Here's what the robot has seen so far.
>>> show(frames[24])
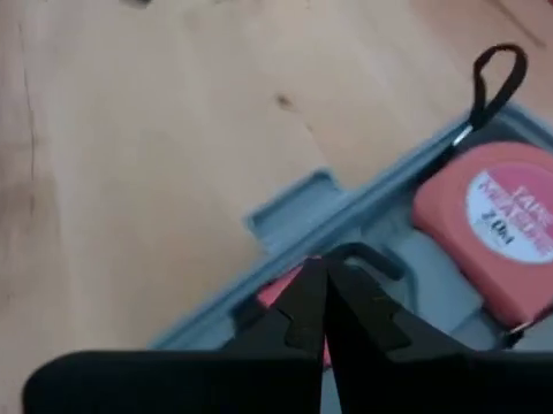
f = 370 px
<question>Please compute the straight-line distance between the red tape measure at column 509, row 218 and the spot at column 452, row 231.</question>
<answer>21 mm.</answer>
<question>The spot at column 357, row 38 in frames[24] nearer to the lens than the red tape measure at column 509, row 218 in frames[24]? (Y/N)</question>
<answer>N.</answer>
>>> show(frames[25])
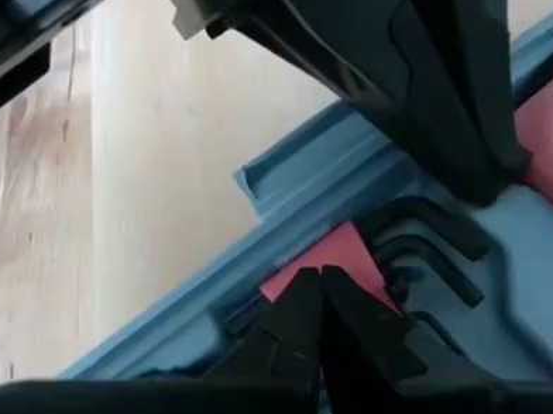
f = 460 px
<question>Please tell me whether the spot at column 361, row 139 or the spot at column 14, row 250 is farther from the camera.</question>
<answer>The spot at column 14, row 250.</answer>
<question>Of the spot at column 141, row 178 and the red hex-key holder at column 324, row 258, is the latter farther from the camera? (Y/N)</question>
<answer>N.</answer>
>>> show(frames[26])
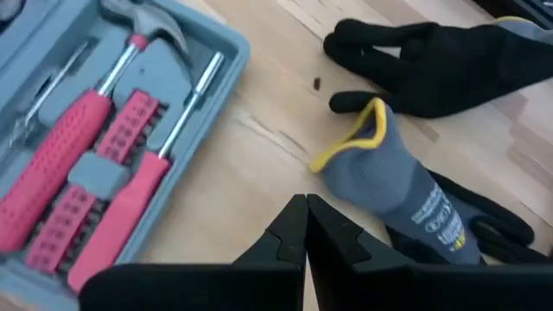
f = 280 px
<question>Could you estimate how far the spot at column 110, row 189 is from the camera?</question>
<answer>178 mm.</answer>
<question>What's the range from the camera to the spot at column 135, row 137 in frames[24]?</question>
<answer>204 mm.</answer>
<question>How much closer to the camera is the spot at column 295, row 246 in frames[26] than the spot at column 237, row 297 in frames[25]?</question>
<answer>51 mm.</answer>
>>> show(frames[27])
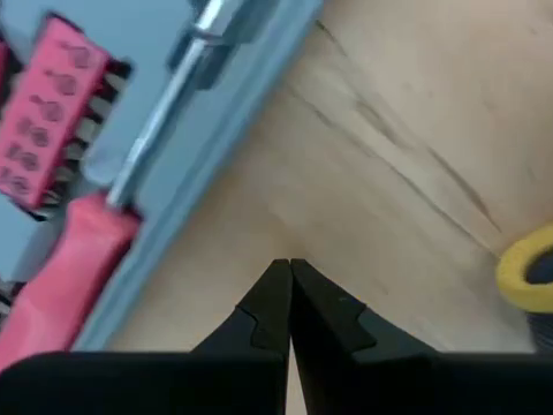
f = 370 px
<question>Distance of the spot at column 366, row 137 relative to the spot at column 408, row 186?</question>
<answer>18 mm.</answer>
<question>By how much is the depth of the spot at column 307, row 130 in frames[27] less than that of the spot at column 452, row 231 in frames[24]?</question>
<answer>26 mm.</answer>
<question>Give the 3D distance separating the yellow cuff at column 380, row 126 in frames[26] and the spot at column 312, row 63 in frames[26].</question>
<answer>82 mm.</answer>
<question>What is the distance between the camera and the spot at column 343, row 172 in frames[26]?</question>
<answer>182 mm.</answer>
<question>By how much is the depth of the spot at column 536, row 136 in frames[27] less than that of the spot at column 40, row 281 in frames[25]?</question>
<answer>51 mm.</answer>
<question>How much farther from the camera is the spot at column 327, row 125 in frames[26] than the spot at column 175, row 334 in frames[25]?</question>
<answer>106 mm.</answer>
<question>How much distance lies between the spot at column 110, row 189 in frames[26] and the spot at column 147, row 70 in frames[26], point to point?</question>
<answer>86 mm.</answer>
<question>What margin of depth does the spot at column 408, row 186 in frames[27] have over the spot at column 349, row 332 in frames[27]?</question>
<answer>41 mm.</answer>
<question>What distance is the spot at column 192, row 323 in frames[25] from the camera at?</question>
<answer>114 mm.</answer>
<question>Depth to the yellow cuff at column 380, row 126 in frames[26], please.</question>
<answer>188 mm.</answer>
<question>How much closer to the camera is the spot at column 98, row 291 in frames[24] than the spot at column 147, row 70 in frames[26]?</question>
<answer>31 mm.</answer>
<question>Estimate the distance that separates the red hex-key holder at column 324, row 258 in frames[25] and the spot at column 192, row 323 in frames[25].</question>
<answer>37 mm.</answer>
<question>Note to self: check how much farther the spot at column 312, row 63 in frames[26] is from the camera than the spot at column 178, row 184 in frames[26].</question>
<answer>33 mm.</answer>
